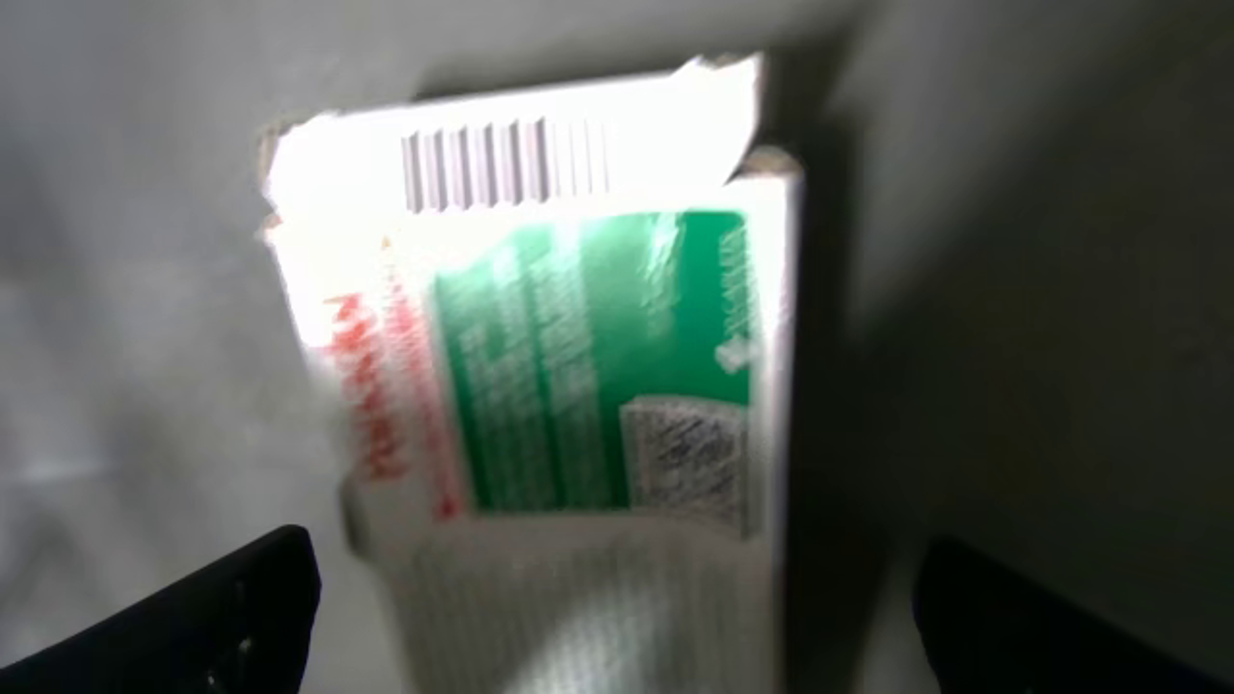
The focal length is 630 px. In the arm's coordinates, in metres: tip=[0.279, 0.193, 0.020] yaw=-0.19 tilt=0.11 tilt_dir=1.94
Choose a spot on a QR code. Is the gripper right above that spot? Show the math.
QR code: pixel (683, 432)
Going straight down, the gripper lands at: (617, 554)
Gap right in the picture ≈ 0.008 m
Gap up in the picture ≈ 0.035 m
Picture right, in the arm's axes = (cos(yaw), sin(yaw)) = (cos(-0.19), sin(-0.19)) = (0.982, -0.189)
Picture up, in the arm's axes = (-sin(yaw), cos(yaw)) = (0.189, 0.982)
Move = gap right × picture right + gap up × picture up = 0.008 × (0.982, -0.189) + 0.035 × (0.189, 0.982) = (0.014, 0.033) m
New position = tip + move = (0.279, 0.193) + (0.014, 0.033) = (0.293, 0.226) m
Distance to move = √(0.014² + 0.033²) = 0.036 m
Lined up (within 0.02 m)? 0.036 ≥ 0.02, so no
